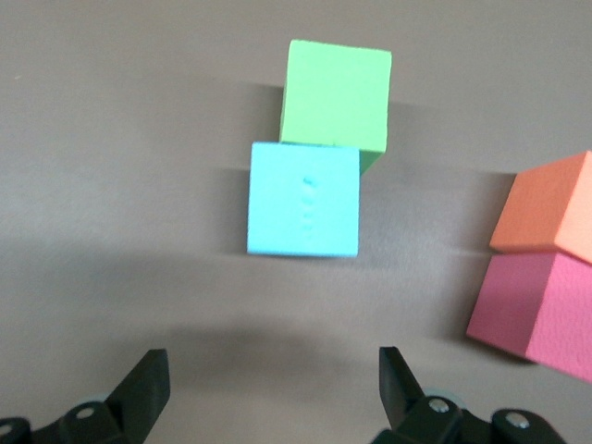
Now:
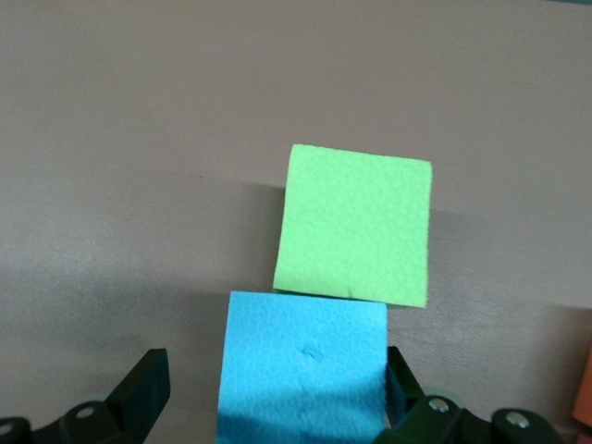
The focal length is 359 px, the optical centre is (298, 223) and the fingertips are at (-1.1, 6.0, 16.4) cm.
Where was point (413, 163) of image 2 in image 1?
[378, 53]
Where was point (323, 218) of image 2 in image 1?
[314, 93]
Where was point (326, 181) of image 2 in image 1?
[316, 67]
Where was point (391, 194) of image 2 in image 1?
[362, 75]
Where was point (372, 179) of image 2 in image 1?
[348, 65]
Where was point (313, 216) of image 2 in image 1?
[307, 92]
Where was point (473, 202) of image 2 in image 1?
[427, 96]
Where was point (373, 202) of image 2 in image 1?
[349, 81]
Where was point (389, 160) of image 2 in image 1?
[361, 51]
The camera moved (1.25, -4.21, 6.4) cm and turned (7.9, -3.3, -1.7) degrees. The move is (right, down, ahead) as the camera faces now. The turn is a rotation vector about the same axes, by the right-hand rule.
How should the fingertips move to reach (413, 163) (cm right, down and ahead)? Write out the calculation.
Same point in image 1: (378, 53)
Lens distortion: small
With the camera's turn undone = (378, 53) rotated by (-7.9, 3.3, 1.7) degrees = (399, 111)
Disparity in y = 111 - 163 = -52 px
Pixels from centre = 111 - 223 = -112 px
Depth = (focal length · move down - pixels from centre · move ahead) / disparity = (359 · (-4.21) - (-112) · 6.4) / (-52) = (-1511.39 - (-716.8)) / (-52) = -794.59 / (-52) = 15.3 cm
Right of the camera = (x - centre x) · depth / focal length = (413 - 298) · 15.3 / 359 = 4.9 cm
Down from the camera = (y - centre y) · depth / focal length = (163 - 223) · 15.3 / 359 = -2.6 cm
Offset = (right, down, depth) - fingertips = (4.9, -2.6, 15.3) - (-1.1, 6.0, 16.4) = (6.0, -8.6, -1.1) cm
Is that point where the fingertips would close? no
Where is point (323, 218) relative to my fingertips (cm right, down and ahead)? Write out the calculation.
Same point in image 1: (314, 93)
Lens distortion: small
With the camera's turn undone = (314, 93) rotated by (-7.9, 3.3, 1.7) degrees = (337, 147)
Disparity in y = 147 - 218 = -71 px
Pixels from centre = 147 - 223 = -76 px
Depth = (focal length · move down - pixels from centre · move ahead) / disparity = (359 · (-4.21) - (-76) · 6.4) / (-71) = (-1511.39 - (-486.4)) / (-71) = -1024.99 / (-71) = 14.4 cm
Right of the camera = (x - centre x) · depth / focal length = (323 - 298) · 14.4 / 359 = 1.0 cm
Down from the camera = (y - centre y) · depth / focal length = (218 - 223) · 14.4 / 359 = -0.2 cm
Offset = (right, down, depth) - fingertips = (1.0, -0.2, 14.4) - (-1.1, 6.0, 16.4) = (2.1, -6.2, -2.0) cm
Is that point where the fingertips would close? no
